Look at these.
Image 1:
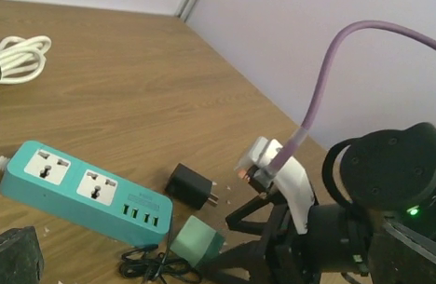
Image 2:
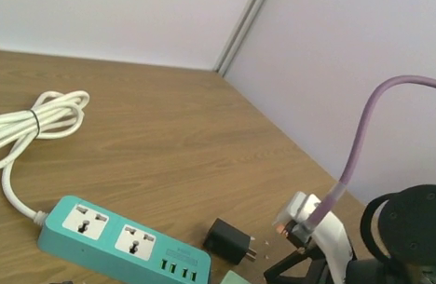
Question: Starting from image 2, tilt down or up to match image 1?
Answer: Down

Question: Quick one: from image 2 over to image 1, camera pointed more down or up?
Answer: Down

